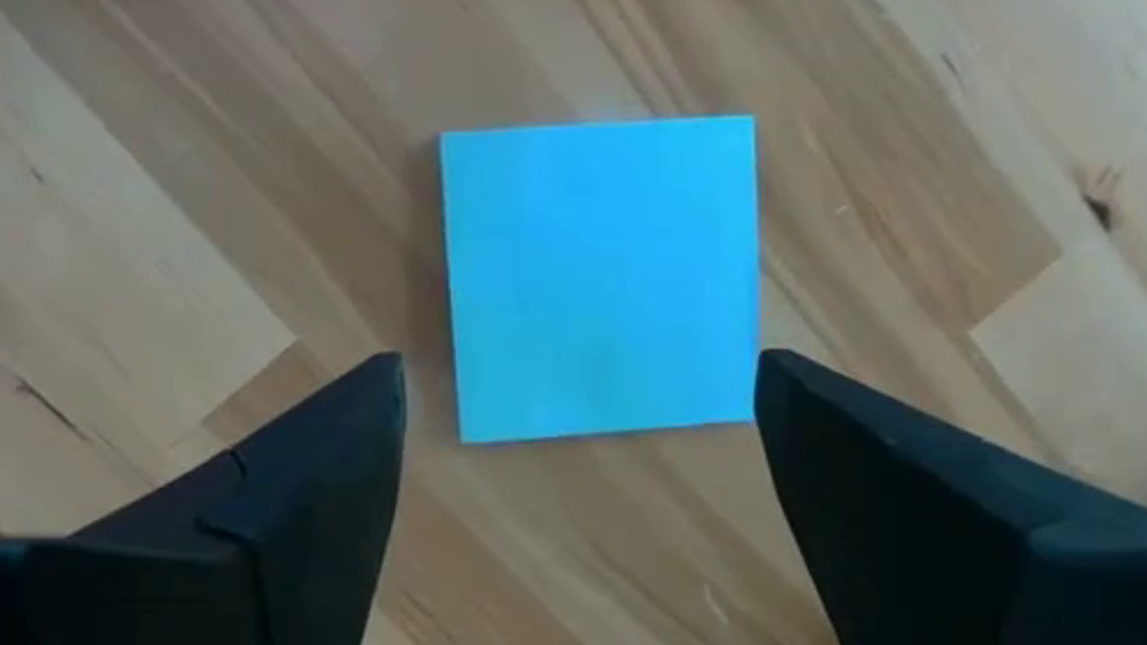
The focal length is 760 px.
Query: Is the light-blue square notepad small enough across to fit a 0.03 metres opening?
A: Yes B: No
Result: B
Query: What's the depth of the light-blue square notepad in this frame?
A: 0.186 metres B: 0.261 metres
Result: A
